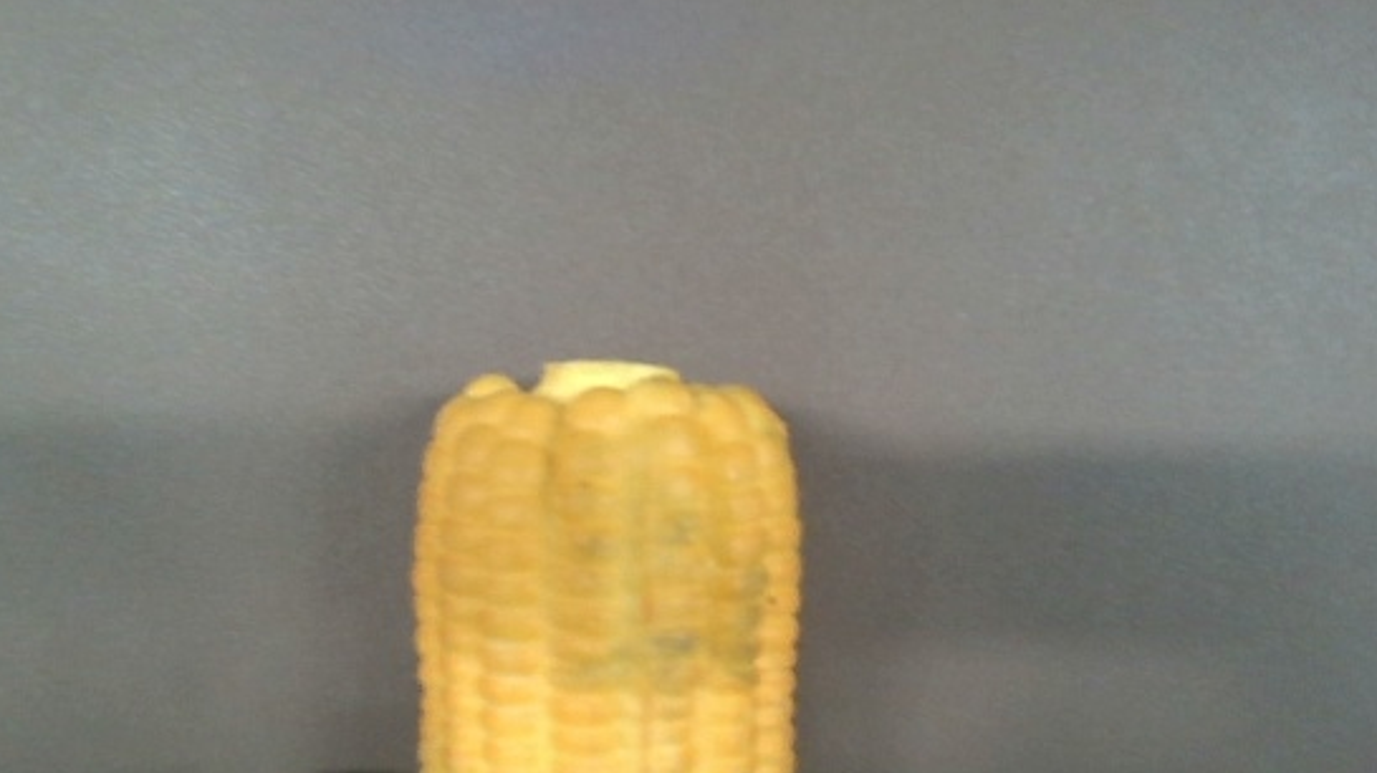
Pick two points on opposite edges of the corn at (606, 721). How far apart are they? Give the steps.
True size ≈ 4.7 cm
Endpoints: (423, 721), (792, 721)
Size in pixels = 792 - 423 = 369 px
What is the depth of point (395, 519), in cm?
15.7
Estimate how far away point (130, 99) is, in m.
0.150
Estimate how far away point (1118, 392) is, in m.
0.151
